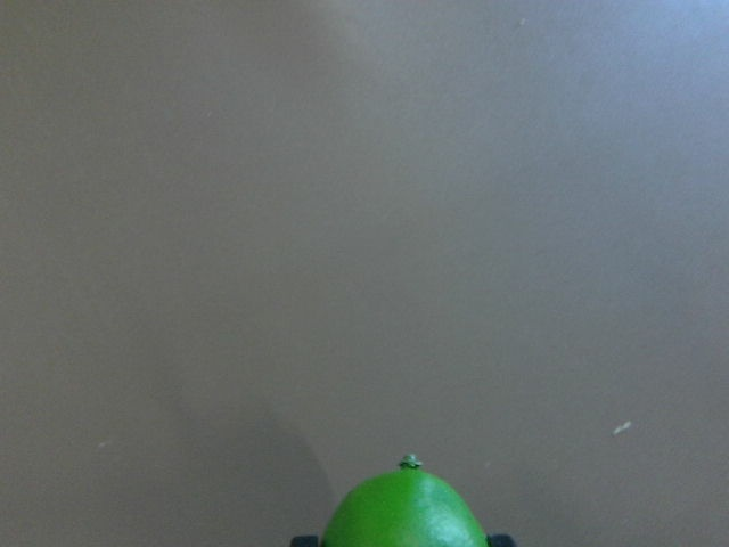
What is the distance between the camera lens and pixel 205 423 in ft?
0.659

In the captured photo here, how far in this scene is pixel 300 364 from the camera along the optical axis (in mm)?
211

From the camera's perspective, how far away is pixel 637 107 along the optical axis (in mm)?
265

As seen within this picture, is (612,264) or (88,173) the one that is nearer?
(88,173)

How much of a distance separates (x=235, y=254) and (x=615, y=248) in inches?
6.74

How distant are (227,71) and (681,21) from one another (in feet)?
0.789

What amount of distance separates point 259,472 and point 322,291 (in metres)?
0.074

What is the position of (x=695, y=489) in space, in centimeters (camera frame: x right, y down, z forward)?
(14.1, 9.1, 22.4)

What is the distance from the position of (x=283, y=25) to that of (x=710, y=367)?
25.0cm

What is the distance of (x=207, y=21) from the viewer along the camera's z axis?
0.789 feet

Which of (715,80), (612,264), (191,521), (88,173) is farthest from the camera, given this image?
(715,80)

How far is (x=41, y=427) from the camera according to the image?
0.630 feet

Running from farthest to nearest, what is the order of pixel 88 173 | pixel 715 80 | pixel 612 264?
pixel 715 80
pixel 612 264
pixel 88 173

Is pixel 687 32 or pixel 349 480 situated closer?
pixel 349 480

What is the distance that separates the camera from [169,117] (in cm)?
22.7

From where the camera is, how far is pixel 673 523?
21.9 cm

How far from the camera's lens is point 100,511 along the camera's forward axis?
7.44 inches

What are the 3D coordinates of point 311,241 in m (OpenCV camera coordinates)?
(-0.023, -0.015, 0.224)

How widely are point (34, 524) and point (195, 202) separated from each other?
131 mm

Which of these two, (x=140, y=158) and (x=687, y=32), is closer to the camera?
(x=140, y=158)

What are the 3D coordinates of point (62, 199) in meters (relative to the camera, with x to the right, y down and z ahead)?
(-0.122, -0.031, 0.212)

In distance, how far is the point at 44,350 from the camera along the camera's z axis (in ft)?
0.651

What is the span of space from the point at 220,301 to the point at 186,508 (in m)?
0.078
